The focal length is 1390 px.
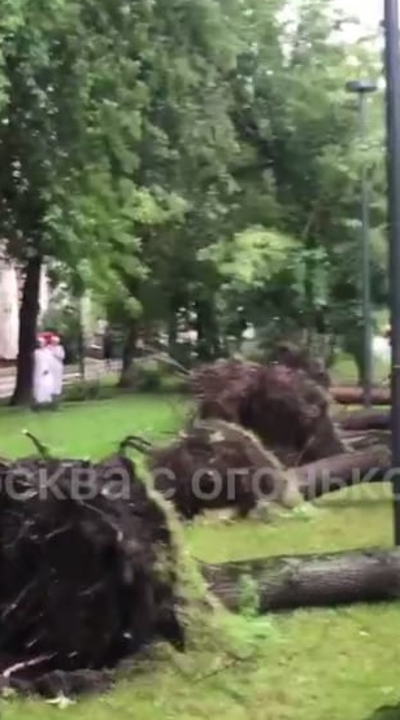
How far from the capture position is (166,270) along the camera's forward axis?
28458 mm

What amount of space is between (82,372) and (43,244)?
11.1 m

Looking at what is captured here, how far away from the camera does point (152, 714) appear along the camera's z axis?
6.98 metres

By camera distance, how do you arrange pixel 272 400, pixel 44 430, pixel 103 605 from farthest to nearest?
pixel 44 430, pixel 272 400, pixel 103 605

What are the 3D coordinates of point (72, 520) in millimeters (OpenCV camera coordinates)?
(-706, 886, 7643)

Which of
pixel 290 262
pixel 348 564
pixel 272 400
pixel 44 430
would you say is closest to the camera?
pixel 348 564

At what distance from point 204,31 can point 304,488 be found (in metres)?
12.3

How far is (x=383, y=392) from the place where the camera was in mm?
21860

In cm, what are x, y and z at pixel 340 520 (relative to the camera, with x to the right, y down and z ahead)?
(133, 152, 1313)

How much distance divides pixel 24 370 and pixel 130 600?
64.2 feet

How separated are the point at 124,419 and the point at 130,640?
13.8 metres

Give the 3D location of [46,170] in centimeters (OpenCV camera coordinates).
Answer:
(-241, -295, 2218)

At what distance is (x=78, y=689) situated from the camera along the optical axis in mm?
7347

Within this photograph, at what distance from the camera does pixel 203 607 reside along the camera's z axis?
806 centimetres

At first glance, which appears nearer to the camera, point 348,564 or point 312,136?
point 348,564

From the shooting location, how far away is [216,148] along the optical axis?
26.6 meters

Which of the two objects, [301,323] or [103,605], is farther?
[301,323]

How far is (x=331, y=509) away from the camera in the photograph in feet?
45.6

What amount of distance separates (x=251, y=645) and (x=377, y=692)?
104 centimetres

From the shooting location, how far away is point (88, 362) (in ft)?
120

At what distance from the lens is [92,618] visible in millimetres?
7785

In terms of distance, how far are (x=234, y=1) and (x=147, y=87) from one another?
9.19 feet

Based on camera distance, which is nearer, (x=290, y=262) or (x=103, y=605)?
(x=103, y=605)
